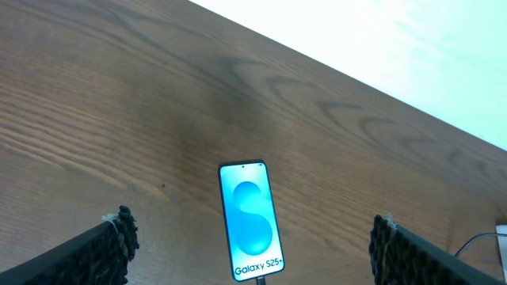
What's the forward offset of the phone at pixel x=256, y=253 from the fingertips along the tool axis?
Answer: 17.8 centimetres
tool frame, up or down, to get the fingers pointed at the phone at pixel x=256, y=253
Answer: down
